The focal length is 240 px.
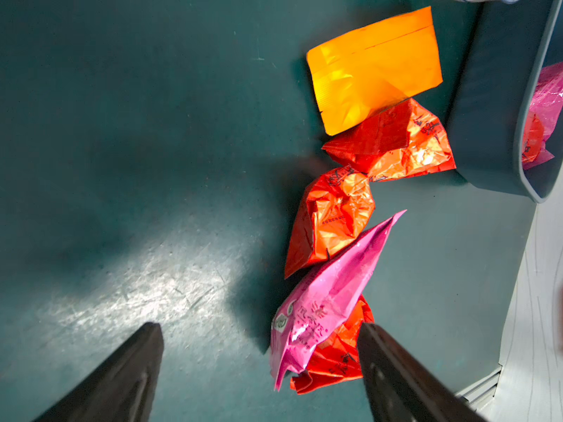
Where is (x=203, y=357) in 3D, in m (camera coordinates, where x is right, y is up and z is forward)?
(-0.053, -0.092, 0.157)

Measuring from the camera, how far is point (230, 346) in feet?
0.549

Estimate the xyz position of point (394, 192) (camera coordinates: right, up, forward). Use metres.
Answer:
(0.111, 0.018, 0.243)

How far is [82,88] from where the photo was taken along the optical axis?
3.89 inches

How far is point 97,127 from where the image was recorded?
104 millimetres

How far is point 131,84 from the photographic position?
109mm

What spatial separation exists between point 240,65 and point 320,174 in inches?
3.58

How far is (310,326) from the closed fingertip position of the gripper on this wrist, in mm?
66

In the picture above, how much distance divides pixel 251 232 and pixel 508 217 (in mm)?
488

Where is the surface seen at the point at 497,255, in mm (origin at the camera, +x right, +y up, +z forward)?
(366, -70, 437)

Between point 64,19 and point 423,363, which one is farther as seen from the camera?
point 423,363

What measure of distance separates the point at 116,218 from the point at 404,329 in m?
0.326

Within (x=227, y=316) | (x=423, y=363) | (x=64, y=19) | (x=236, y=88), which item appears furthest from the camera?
(x=423, y=363)

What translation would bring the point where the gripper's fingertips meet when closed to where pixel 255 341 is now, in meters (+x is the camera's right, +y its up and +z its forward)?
(-0.013, -0.043, 0.083)

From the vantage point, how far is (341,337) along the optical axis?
0.179m

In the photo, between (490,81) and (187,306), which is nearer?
(187,306)

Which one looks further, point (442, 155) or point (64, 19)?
point (442, 155)

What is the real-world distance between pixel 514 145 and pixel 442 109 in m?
0.074

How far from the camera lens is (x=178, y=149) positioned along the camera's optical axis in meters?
0.126

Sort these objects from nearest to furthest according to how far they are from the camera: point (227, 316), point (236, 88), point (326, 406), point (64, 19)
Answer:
point (64, 19) → point (236, 88) → point (227, 316) → point (326, 406)

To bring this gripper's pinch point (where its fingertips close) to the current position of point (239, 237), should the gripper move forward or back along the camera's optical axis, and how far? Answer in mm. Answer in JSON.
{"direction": "forward", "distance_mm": 61}

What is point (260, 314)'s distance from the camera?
0.581 feet

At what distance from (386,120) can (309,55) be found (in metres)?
0.066

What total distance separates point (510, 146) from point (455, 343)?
0.315 m

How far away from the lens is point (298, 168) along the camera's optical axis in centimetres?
17.4

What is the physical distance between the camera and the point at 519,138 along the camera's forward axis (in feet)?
0.706

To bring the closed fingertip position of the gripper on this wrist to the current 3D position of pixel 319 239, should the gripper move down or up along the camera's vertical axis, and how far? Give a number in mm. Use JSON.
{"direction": "up", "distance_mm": 32}
